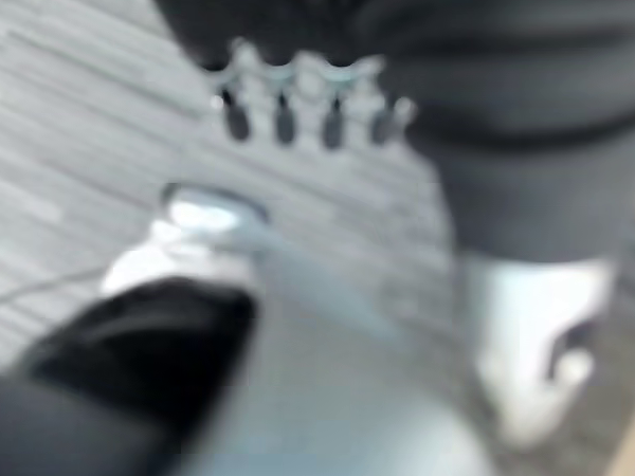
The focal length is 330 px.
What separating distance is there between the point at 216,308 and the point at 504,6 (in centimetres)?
21.4

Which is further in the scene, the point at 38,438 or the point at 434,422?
the point at 434,422

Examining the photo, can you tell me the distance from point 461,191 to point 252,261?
186mm

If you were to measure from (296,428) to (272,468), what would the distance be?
0.017 metres

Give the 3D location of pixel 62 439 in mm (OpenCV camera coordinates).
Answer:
(-80, 63, 102)

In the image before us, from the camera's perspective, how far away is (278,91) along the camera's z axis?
121 mm

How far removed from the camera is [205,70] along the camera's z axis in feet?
0.378

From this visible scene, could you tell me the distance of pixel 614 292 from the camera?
0.524 m

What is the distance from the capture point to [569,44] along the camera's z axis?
81 mm

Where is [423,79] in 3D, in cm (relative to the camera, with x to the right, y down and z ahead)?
(3.4, -5.1, 10.8)

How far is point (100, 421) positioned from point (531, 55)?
0.176 meters

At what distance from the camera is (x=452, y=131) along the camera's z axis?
0.116 meters

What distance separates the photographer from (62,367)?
17.2 cm

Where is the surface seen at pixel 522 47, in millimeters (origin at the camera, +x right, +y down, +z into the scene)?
(52, -48, 85)

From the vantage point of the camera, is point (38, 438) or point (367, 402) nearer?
point (38, 438)

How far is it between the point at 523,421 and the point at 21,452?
239 millimetres

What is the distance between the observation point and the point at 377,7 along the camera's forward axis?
0.313ft

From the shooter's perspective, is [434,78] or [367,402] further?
[367,402]

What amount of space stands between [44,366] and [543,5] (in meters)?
0.243

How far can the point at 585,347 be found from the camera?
173 mm

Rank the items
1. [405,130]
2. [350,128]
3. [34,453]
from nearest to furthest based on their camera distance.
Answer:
[34,453] → [405,130] → [350,128]

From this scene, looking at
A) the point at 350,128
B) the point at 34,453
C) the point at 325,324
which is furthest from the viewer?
the point at 350,128

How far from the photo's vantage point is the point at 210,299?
0.231 m
